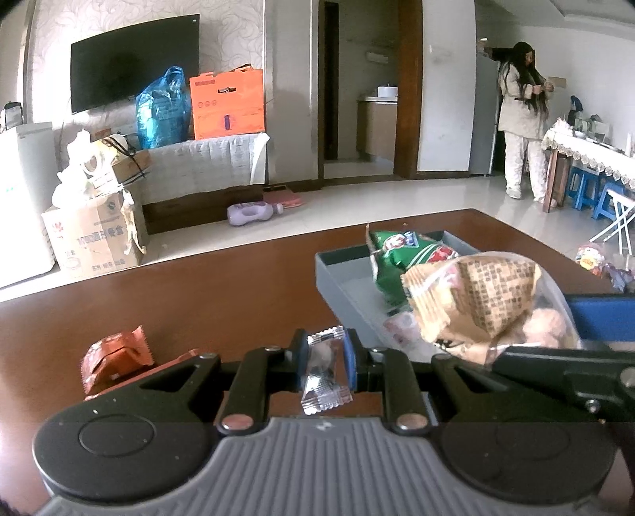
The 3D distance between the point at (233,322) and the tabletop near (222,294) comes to 5 centimeters.
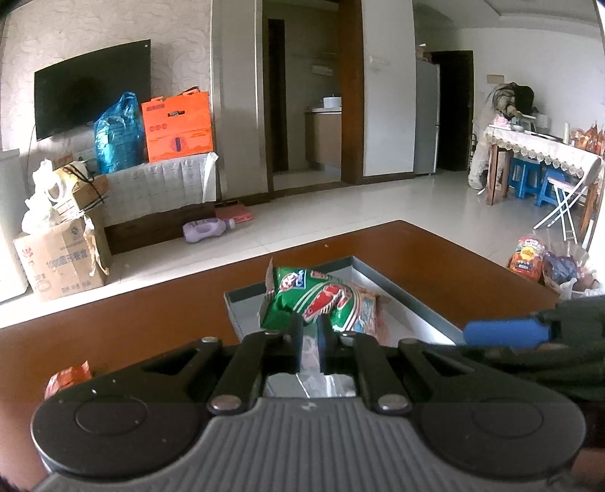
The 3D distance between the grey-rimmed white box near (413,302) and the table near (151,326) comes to 30 centimeters.
